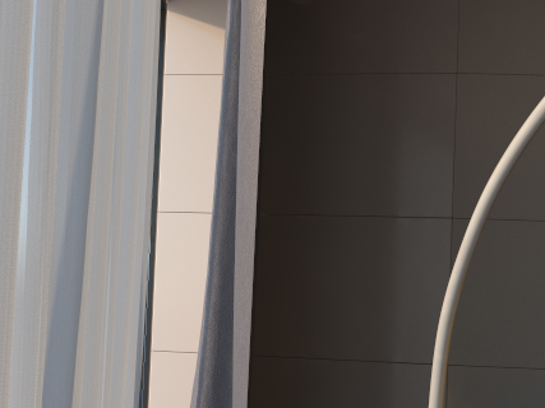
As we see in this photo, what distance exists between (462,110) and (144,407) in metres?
2.16

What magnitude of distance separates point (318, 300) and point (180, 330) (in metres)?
0.71

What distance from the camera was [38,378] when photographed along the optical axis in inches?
62.3

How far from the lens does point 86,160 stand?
196 cm

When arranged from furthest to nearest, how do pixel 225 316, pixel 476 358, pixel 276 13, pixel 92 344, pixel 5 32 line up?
pixel 276 13 → pixel 476 358 → pixel 225 316 → pixel 92 344 → pixel 5 32

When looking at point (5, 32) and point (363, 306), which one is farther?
point (363, 306)

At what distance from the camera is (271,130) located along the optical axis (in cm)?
557

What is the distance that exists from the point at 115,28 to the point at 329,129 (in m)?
3.08

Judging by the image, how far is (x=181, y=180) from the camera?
5637 millimetres

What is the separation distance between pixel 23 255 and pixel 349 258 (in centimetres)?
391

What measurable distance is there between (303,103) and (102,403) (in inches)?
122

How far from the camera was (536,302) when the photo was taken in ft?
17.3

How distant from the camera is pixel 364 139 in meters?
5.46

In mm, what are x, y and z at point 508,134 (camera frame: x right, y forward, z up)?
(1123, 5358, 329)

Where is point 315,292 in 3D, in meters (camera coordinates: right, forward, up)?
(0.21, 5.43, -0.43)

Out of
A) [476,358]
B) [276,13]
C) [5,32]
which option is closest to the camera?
[5,32]

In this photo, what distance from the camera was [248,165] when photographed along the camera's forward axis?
355cm

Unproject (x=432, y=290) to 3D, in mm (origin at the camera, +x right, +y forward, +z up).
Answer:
(757, 5310, -409)

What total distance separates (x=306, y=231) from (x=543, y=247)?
113 centimetres

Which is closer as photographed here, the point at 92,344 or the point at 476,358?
the point at 92,344

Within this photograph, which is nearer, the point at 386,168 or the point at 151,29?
the point at 151,29

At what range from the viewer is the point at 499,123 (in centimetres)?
537

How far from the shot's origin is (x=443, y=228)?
533 centimetres
